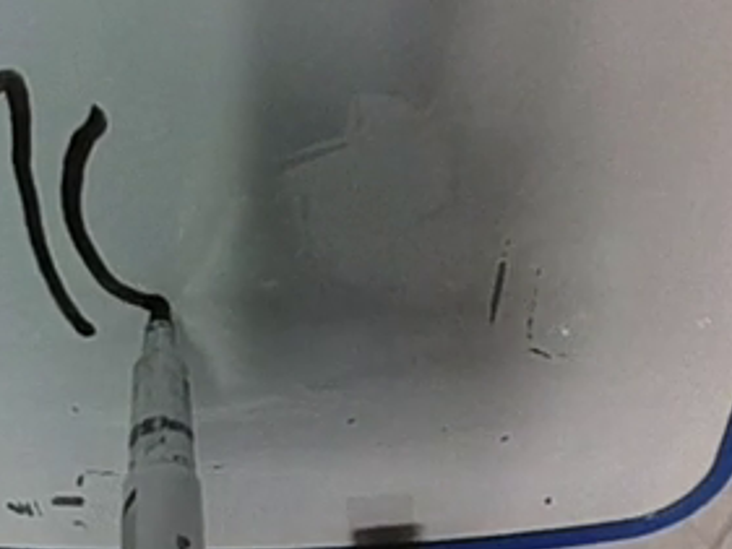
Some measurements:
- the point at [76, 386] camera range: 14.4 centimeters
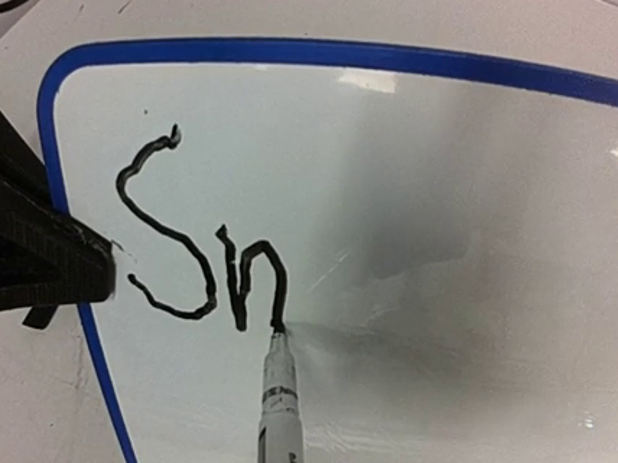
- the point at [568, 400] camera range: 12.6 centimeters
